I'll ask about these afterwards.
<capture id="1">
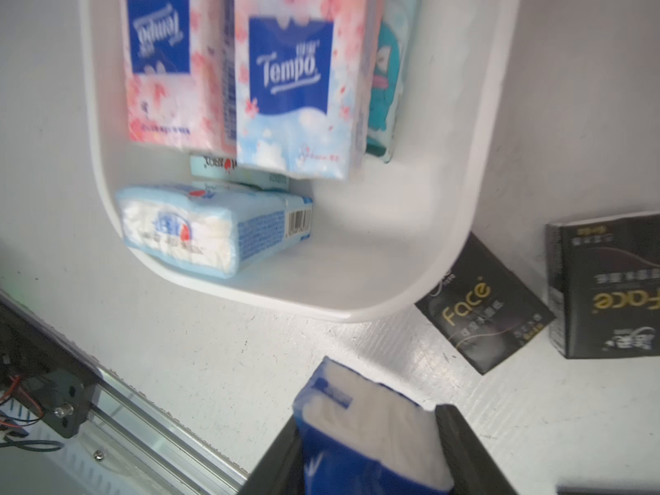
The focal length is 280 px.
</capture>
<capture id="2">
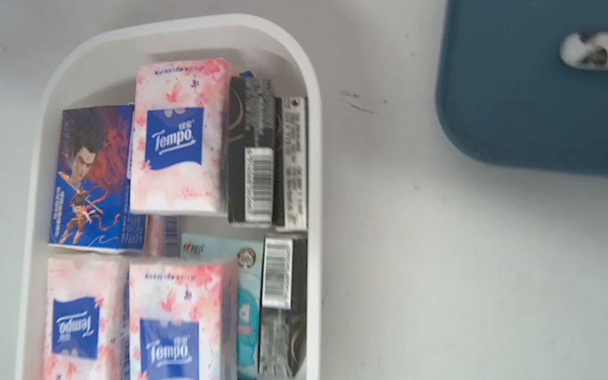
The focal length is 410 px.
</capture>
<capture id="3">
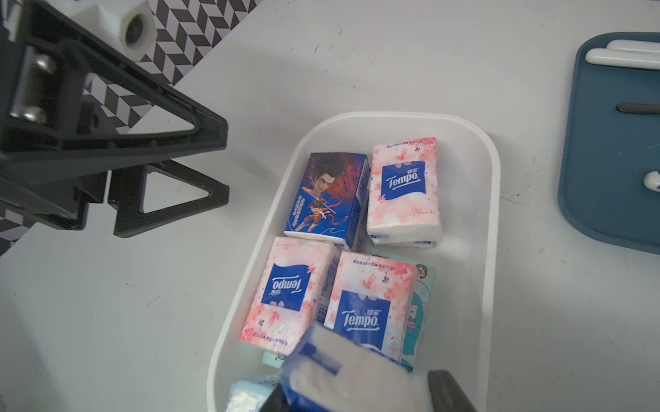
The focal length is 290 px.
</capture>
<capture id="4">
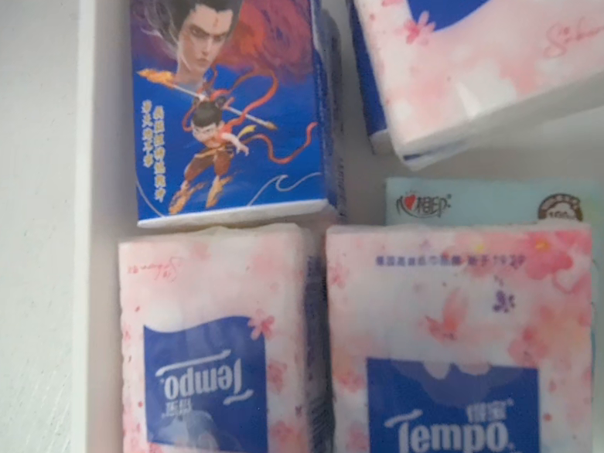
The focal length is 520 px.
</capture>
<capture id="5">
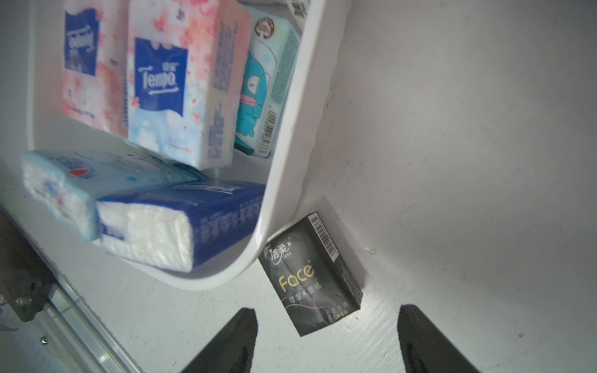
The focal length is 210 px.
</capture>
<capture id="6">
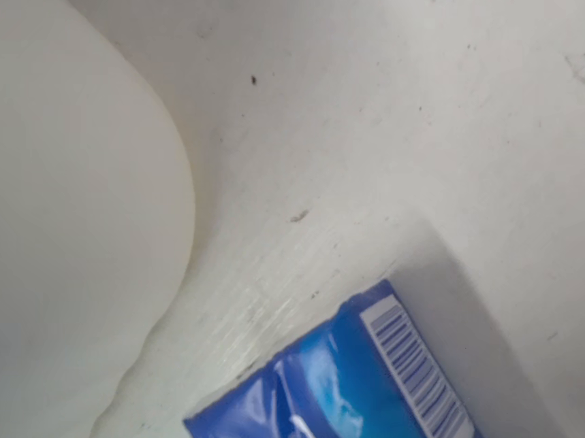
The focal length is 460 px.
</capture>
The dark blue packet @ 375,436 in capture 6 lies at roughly 8cm from the camera.
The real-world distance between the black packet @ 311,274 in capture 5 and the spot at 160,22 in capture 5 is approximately 14cm.
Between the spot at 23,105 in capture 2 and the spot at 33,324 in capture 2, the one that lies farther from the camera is the spot at 23,105 in capture 2.
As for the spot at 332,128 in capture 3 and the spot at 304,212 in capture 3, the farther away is the spot at 332,128 in capture 3.
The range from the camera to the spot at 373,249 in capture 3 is 24cm.
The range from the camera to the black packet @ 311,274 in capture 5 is 13cm.
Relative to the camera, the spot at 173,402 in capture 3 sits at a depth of 24cm.
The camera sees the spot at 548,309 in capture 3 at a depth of 20cm.
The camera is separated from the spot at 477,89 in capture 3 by 30cm.
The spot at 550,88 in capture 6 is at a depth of 9cm.
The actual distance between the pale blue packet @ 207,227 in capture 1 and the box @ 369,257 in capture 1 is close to 8cm.
